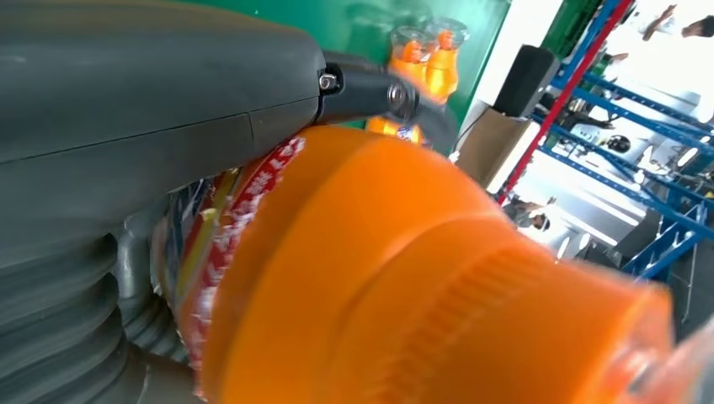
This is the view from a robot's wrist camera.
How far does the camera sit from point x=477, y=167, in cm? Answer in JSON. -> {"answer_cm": 107.1}
